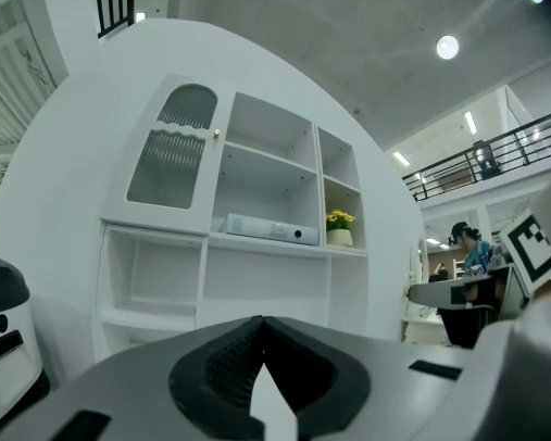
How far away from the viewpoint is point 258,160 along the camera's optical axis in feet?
2.024

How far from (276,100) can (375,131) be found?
443.9cm

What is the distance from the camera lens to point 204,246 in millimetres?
416

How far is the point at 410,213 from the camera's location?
72.78 inches

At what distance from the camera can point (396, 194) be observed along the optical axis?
171.4 cm

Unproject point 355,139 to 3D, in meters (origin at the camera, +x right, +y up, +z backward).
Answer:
(0.837, 0.844, -1.565)

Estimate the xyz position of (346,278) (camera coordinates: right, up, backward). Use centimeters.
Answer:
(37.8, -30.2, -81.0)

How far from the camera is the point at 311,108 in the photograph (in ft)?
4.353

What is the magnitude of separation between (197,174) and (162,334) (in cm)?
61.1

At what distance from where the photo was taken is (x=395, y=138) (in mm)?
4107

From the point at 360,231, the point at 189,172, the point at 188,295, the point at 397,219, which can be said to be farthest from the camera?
the point at 397,219

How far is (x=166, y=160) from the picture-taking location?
1.363ft

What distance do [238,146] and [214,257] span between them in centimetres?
44.8

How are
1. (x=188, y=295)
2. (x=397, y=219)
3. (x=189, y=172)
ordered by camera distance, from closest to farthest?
1. (x=189, y=172)
2. (x=188, y=295)
3. (x=397, y=219)

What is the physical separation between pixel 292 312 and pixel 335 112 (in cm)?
185.5

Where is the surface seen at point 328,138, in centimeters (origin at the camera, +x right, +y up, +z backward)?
(30.3, 46.4, -87.5)

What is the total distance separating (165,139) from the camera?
0.428m

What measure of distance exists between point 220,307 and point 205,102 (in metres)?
0.821

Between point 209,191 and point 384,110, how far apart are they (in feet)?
16.530

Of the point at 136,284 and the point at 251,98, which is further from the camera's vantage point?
the point at 251,98

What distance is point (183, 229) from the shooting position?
38.5 centimetres

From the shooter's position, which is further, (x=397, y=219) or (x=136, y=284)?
(x=397, y=219)

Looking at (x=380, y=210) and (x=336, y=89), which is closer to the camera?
(x=380, y=210)
